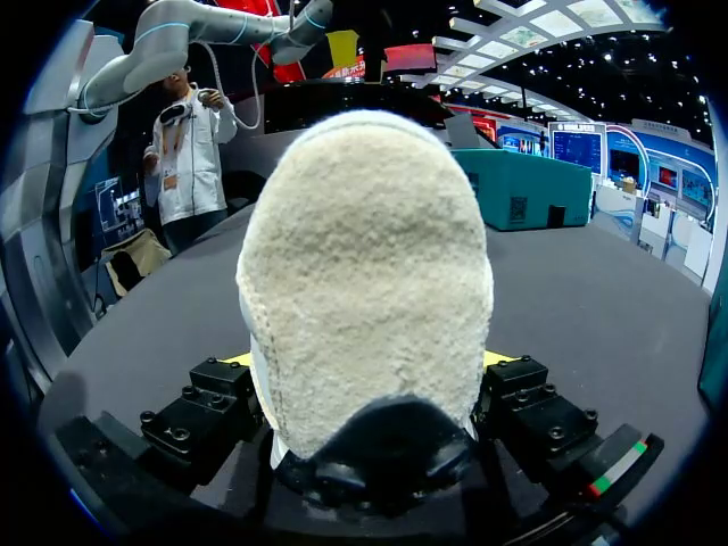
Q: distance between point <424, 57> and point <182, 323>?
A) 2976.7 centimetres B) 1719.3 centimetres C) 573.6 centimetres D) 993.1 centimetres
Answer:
C)
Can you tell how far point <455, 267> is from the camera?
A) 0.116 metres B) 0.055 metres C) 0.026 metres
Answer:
B)
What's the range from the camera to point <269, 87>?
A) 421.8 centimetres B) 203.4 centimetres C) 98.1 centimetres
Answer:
B)
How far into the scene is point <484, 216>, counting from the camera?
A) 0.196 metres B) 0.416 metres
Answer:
B)
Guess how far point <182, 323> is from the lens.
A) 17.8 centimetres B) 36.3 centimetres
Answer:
A)
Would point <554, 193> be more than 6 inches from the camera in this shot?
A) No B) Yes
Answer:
B)
